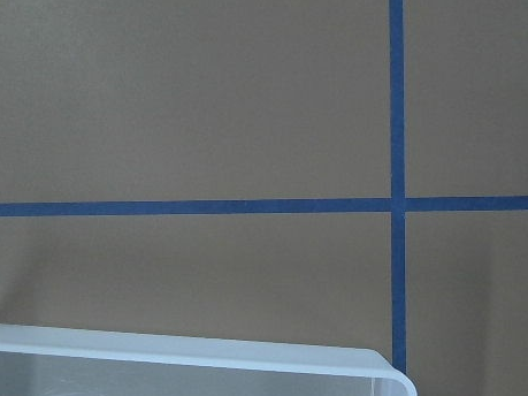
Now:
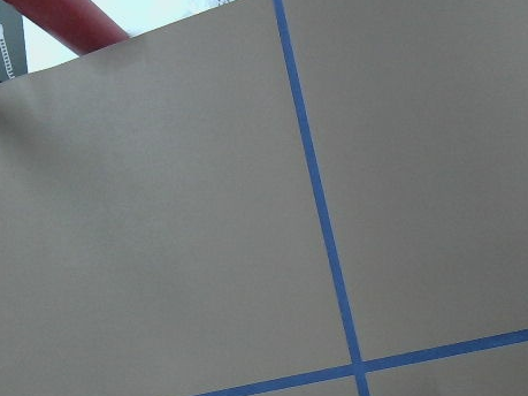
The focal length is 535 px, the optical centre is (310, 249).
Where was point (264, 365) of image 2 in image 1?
[275, 179]
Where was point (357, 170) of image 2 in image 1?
out of view
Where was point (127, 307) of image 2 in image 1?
[93, 67]
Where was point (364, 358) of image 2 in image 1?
[408, 194]
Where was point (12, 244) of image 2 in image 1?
out of view
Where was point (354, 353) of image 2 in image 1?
[397, 186]
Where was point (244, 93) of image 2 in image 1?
out of view
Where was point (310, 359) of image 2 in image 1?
[338, 183]
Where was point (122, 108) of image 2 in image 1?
out of view
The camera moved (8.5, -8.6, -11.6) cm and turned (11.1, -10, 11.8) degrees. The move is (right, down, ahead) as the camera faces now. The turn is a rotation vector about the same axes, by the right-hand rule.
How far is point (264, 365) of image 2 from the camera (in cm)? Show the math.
In image 1: (275, 179)
Lens distortion: small
Without the rotation = (275, 179) rotated by (-11.1, 10, -11.8) degrees = (365, 282)
Parallax in x = 365 - 264 = 101 px
Pixels from centre = 365 - 310 = 55 px
Depth = (focal length * move right - pixels from centre * move ahead) / parallax = (535 * 8.5 - 55 * (-11.6)) / 101 = (4547.5 - (-638)) / 101 = 5185.5 / 101 = 51.3 cm
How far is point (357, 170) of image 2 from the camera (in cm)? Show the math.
In image 1: out of view, so can't triangulate
Depth: about 51.2 cm
